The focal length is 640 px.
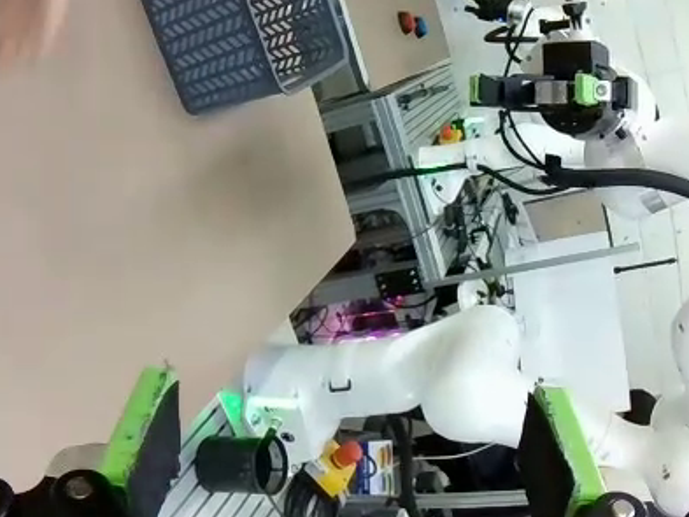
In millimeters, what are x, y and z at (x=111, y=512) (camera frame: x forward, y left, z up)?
(93, 37, -42)

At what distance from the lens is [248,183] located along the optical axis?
784mm

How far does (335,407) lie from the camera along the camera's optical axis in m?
0.890

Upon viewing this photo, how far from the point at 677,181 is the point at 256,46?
1.461 ft

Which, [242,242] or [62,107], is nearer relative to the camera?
[62,107]

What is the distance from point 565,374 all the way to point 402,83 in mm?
1058

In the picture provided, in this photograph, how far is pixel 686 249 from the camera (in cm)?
311.3

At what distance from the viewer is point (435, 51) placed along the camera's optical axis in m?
2.263

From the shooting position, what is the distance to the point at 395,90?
1857mm

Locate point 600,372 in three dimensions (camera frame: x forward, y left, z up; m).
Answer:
(1.902, -0.817, -0.367)

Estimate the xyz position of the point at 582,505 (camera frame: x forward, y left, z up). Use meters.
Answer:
(0.102, -0.043, -0.044)

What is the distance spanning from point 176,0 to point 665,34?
293.5 centimetres

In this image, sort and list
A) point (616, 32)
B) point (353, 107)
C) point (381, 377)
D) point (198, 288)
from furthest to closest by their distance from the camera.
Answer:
point (616, 32), point (353, 107), point (381, 377), point (198, 288)

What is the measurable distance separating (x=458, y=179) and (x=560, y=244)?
0.397 meters

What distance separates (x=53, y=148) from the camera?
51.2cm

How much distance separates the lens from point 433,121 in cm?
220.5

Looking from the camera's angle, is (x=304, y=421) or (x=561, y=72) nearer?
(x=561, y=72)

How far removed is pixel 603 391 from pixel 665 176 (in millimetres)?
1502

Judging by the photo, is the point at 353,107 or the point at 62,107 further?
the point at 353,107

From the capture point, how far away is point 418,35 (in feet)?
6.786

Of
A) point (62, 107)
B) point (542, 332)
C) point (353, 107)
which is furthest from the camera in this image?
point (542, 332)

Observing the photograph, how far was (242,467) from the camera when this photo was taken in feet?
2.652

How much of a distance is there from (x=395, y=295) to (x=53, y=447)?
5.537 feet
